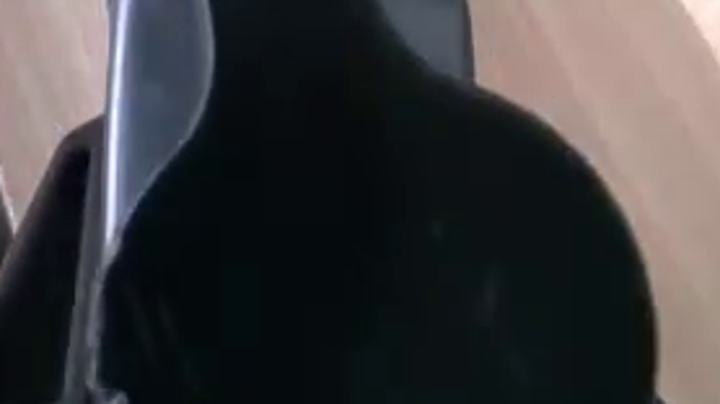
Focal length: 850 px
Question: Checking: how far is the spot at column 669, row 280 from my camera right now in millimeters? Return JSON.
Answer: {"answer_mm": 544}

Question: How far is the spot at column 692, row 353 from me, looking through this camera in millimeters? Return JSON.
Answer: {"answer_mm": 521}

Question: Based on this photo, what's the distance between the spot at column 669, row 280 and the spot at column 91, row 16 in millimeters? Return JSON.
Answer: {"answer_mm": 375}

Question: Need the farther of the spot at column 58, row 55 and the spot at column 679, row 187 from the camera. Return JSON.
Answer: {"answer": "spot at column 679, row 187"}

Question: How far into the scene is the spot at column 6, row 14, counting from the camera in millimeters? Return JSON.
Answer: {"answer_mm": 469}

